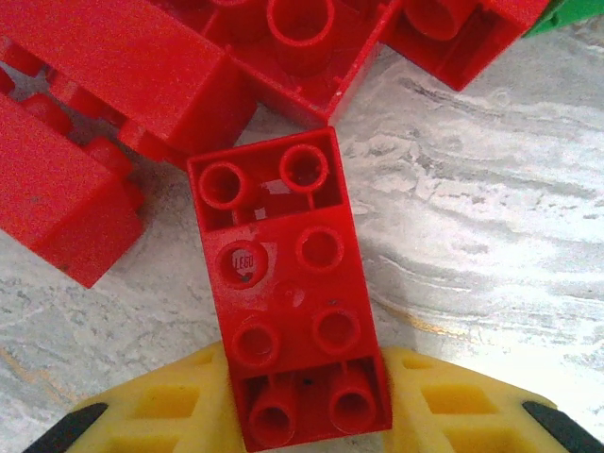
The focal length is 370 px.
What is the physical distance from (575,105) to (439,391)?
0.077 meters

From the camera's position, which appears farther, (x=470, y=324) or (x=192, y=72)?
(x=470, y=324)

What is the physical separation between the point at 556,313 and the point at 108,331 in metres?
0.115

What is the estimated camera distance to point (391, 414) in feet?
0.257

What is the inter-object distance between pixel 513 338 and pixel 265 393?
6.3cm

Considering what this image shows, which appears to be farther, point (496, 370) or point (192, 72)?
point (496, 370)

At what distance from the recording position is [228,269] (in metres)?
0.075

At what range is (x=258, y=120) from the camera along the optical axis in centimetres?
9.4

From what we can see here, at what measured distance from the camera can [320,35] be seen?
6.8cm

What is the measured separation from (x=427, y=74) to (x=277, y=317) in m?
0.069

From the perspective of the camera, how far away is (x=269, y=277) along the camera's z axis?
7.4 cm

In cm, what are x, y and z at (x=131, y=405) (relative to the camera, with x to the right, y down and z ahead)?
(-3.1, 3.1, 6.5)

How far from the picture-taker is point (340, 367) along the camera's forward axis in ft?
0.255

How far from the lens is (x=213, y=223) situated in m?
0.078

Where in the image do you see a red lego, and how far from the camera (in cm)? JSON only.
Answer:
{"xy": [284, 284], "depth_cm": 7.4}

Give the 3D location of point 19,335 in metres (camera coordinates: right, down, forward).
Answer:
(-0.077, 0.029, 0.098)

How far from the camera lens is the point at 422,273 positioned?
93 mm
